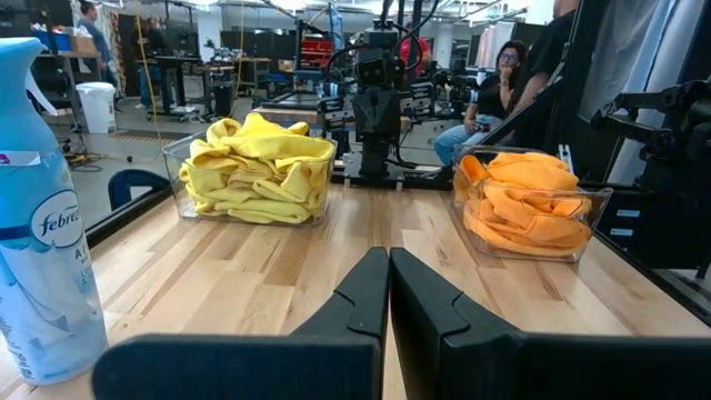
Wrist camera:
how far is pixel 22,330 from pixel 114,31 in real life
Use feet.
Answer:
16.2
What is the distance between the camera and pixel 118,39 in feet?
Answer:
13.3
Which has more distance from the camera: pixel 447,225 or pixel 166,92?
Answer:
pixel 166,92
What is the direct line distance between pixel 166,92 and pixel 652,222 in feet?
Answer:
16.1
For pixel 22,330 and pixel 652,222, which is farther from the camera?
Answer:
pixel 652,222
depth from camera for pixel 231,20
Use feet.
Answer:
14.0
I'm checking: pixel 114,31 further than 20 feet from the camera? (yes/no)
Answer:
no
